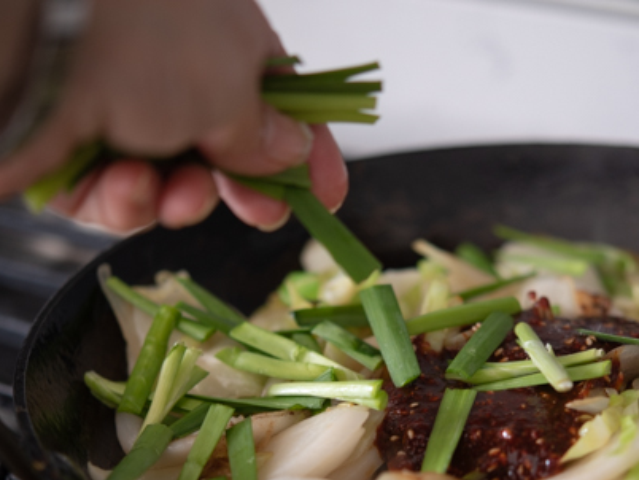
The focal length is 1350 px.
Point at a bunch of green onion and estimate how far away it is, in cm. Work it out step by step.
Pixel: (283, 185)
Edge pixels: (23, 194), (375, 118)
Size in the image = √((375 - 23)² + (194 - 118)²) = 360 px
Actual size ≈ 12.1 cm
Distance = focal length × actual size / size in the image = 1350 × 12.1 / 360 = 45.4 cm
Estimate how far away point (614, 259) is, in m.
0.64
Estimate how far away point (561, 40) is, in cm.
70.1
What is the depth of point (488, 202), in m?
0.66
